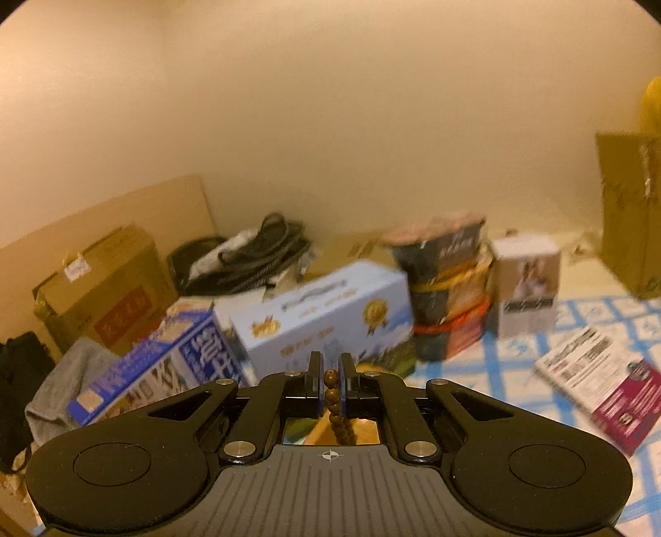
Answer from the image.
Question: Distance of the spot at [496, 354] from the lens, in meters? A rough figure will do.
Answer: 0.53

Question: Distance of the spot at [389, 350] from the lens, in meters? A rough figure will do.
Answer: 0.51

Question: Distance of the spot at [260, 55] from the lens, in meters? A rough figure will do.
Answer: 1.01

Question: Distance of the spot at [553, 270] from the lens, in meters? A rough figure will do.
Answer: 0.47

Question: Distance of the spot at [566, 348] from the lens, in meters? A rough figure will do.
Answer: 0.44

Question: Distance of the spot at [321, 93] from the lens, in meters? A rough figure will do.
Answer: 1.02

